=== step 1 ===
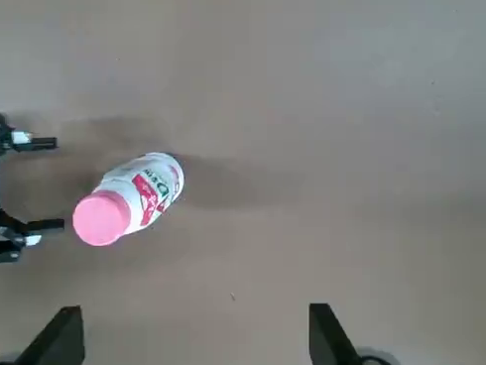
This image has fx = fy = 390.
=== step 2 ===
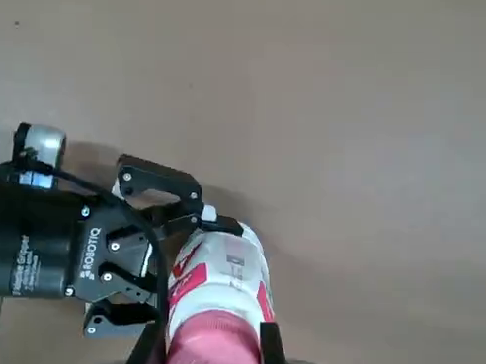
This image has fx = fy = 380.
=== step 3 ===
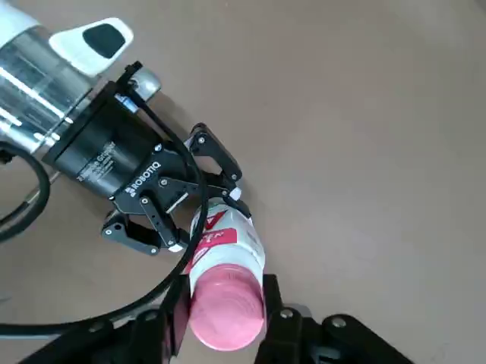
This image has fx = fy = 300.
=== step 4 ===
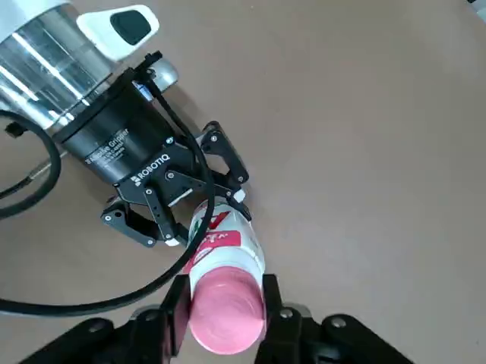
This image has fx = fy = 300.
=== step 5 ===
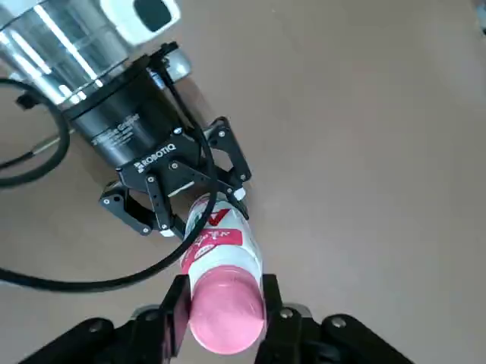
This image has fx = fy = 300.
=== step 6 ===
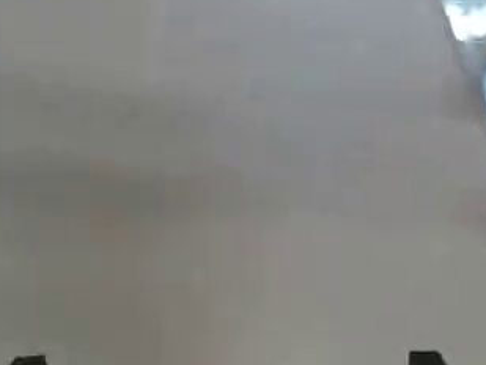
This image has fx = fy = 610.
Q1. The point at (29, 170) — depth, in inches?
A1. 24.6

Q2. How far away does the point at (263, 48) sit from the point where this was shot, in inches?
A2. 23.5

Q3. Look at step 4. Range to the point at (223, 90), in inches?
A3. 13.5

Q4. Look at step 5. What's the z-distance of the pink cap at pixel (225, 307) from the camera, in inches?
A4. 5.3

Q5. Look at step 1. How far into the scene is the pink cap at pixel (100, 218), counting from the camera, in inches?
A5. 11.0

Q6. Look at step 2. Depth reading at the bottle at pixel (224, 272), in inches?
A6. 7.2

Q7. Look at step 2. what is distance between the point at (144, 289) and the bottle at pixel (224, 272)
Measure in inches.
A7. 4.4

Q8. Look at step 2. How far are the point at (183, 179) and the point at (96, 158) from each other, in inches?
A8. 4.7

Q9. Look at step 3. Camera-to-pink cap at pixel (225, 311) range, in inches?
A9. 5.5

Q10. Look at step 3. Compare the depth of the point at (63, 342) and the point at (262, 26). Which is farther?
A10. point at (262, 26)

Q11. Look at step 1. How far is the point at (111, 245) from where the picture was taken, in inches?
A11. 19.5

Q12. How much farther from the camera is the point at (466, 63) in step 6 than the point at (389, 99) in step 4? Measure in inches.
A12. 9.1

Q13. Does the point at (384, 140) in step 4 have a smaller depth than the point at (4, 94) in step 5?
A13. no

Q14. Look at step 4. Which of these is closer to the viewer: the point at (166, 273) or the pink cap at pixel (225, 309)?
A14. pink cap at pixel (225, 309)

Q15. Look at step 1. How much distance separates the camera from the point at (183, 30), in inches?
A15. 17.5

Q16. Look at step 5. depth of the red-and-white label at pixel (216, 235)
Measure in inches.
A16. 7.4

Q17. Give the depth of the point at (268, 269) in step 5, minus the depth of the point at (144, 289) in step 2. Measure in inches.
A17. 3.5

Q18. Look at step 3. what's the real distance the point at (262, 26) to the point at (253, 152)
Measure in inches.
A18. 5.9

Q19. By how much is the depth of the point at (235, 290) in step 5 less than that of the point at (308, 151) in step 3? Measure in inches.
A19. 8.6

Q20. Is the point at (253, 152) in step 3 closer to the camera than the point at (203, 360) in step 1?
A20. yes

